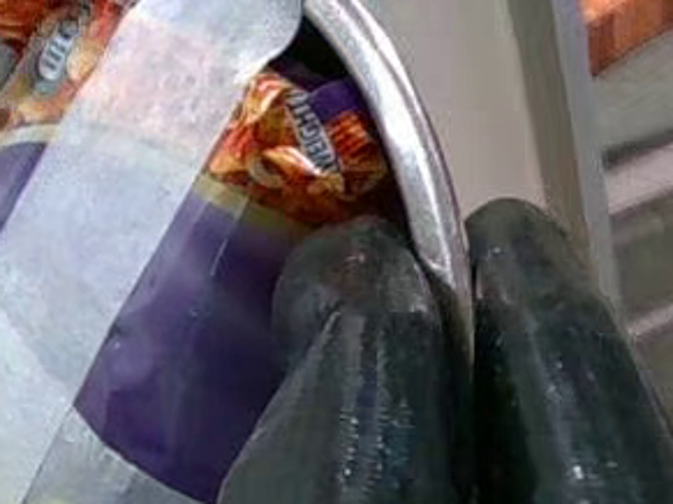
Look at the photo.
the spot at pixel (322,144) range from camera	4.1 inches
the spot at pixel (132,401) range from camera	4.4 inches
the spot at pixel (200,202) range from camera	4.3 inches
